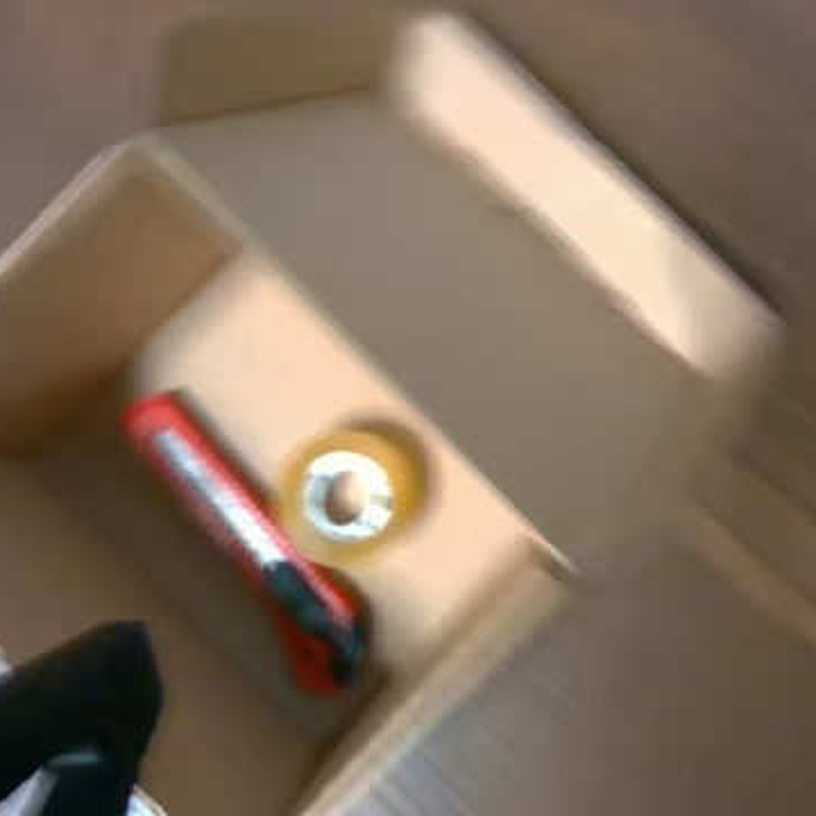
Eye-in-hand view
**How far is the box at <366, 248> displaced sideways from the gripper fingers? I need it in centimeters. Return JSON. Use signs: + is right.**
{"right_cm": -4.8}

**Let me know the depth of the box at <366, 248>. I need it in centimeters. Return JSON.**
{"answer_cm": 24.1}

**Estimate the straight-line distance from the gripper tips to the yellow tape roll at <357, 477>. I need it in centimeters. Return JSON.**
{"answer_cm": 21.6}

**in my own camera frame should I move up or down so I'm pointing straight at the box at <366, 248>
Return JSON.**
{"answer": "up"}

